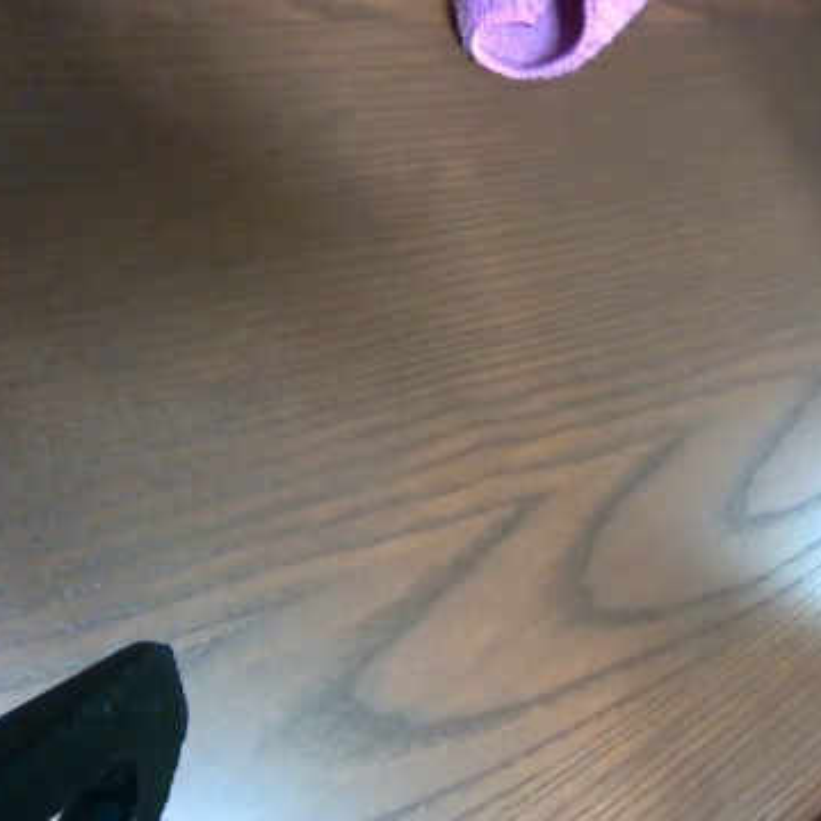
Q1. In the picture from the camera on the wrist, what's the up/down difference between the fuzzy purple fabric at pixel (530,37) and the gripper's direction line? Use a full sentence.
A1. From the hand camera's perspective, the fuzzy purple fabric at pixel (530,37) is offset from the gripper centerline by 0.077 meters up.

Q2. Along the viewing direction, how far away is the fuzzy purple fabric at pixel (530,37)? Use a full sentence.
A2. In this image, the depth of the fuzzy purple fabric at pixel (530,37) is roughly 0.292 meters.

